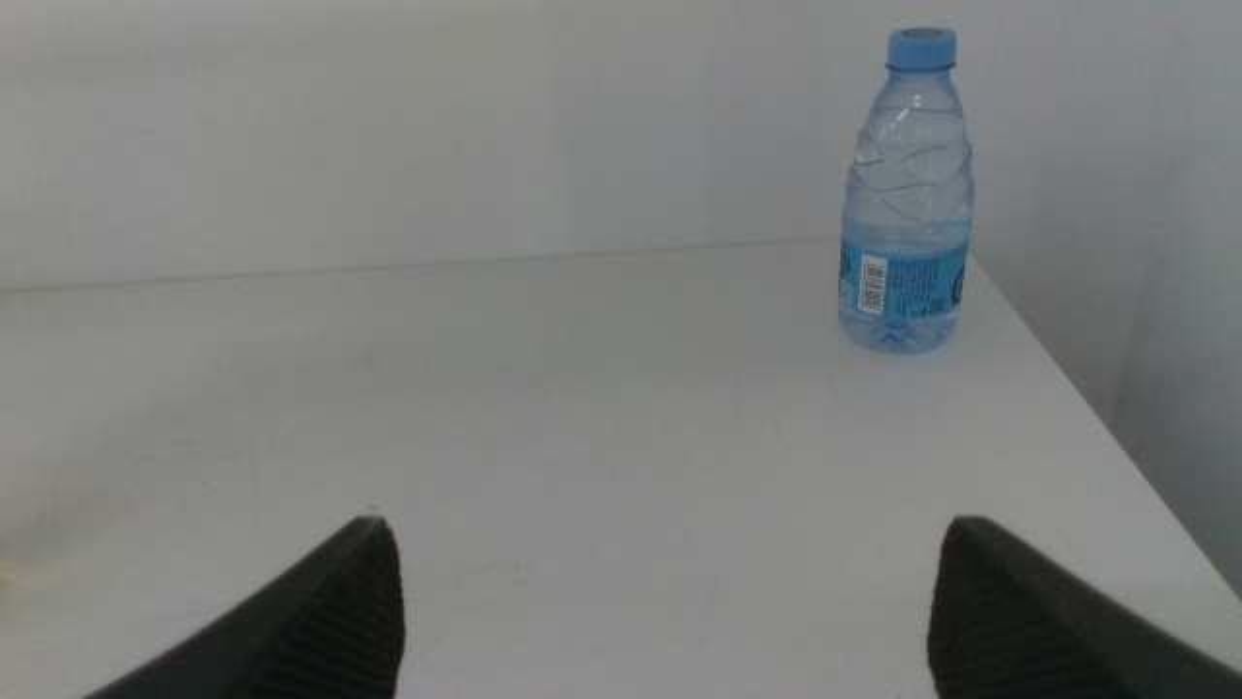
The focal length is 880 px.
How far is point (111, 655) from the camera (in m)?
0.337
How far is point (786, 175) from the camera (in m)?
0.608
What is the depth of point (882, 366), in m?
0.481
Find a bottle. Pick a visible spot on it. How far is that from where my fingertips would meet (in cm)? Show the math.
Where the fingertips would meet: at (669, 581), depth ≈ 11.9 cm
Bottle: at (913, 177), depth ≈ 43.4 cm
Ahead = object depth - fingertip depth = 43.4 - 11.9 = 31.5 cm
Right of the fingertips ≈ 13.7 cm
Down from the fingertips ≈ -11.5 cm
Straight-line distance = sqrt(ahead^2 + right^2 + down^2) = sqrt(31.5^2 + 13.7^2 + (-11.5)^2) = 36.2 cm
